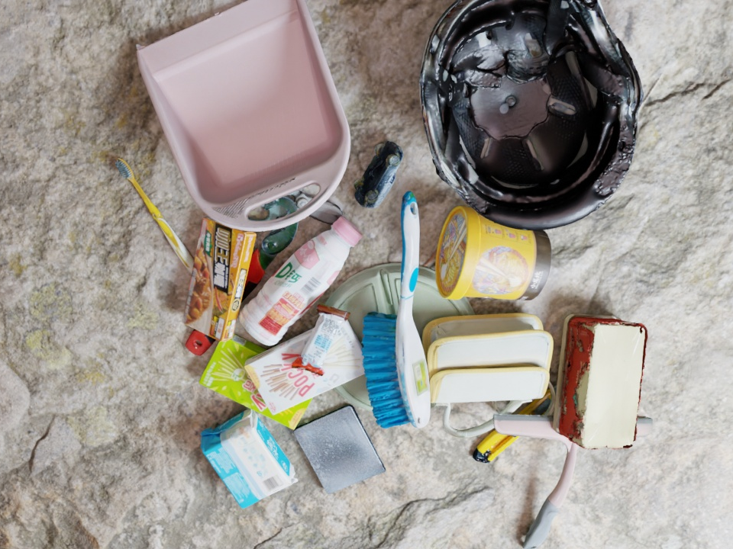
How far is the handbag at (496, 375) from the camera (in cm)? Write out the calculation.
Edges: (422, 345), (553, 345)
Actual size ≈ 17.5 cm
Size in pixels = 553 - 422 = 131 px
Focal length ≈ 700 px
Distance = focal length × actual size / size in pixels = 700 × 17.5 / 131 = 93.5 cm
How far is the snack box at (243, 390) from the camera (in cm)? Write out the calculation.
Edges: (211, 356), (309, 404)
Actual size ≈ 15.8 cm
Size in pixels = √((309 - 211)² + (404 - 356)²) = 109 px
Distance = focal length × actual size / size in pixels = 700 × 15.8 / 109 = 101.5 cm
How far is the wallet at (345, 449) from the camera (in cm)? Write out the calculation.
Edges: (321, 416), (356, 483)
Actual size ≈ 11.2 cm
Size in pixels = √((356 - 321)² + (483 - 416)²) = 76 px
Distance = focal length × actual size / size in pixels = 700 × 11.2 / 76 = 103.2 cm
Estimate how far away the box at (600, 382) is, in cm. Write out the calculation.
Edges: (606, 316), (591, 449)
Actual size ≈ 17.5 cm
Size in pixels = √((606 - 591)² + (449 - 316)²) = 134 px
Distance = focal length × actual size / size in pixels = 700 × 17.5 / 134 = 91.4 cm
